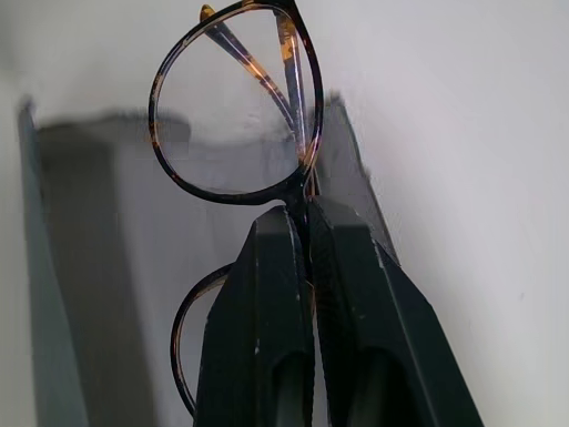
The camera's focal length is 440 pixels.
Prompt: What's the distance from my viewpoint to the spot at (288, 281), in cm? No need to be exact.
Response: approximately 7 cm

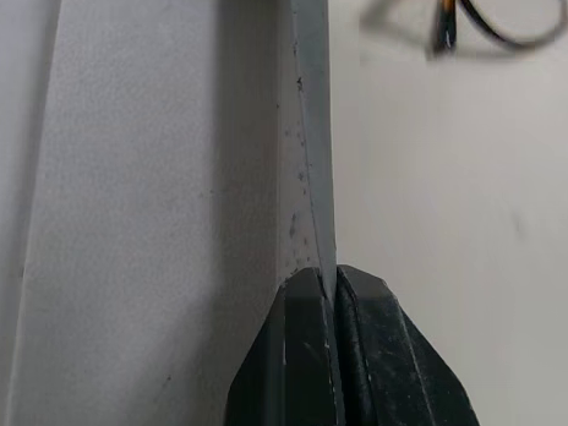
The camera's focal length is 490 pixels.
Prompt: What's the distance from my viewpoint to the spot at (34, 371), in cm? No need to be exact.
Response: approximately 9 cm

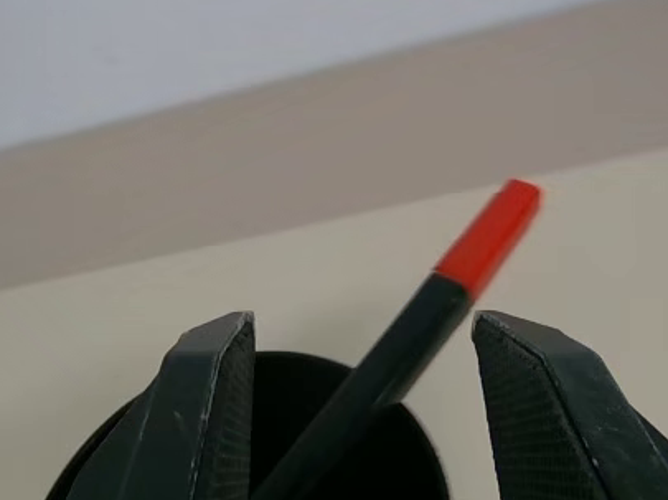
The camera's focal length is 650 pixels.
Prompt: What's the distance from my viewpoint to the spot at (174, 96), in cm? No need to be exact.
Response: approximately 53 cm

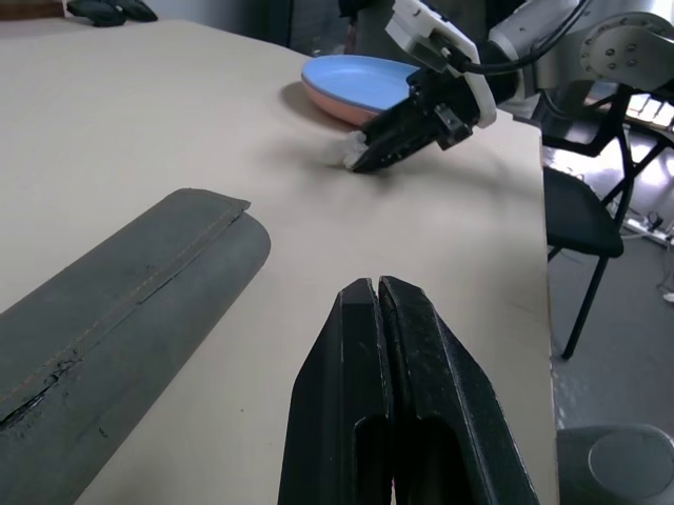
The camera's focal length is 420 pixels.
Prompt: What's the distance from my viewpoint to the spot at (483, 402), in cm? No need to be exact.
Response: approximately 6 cm

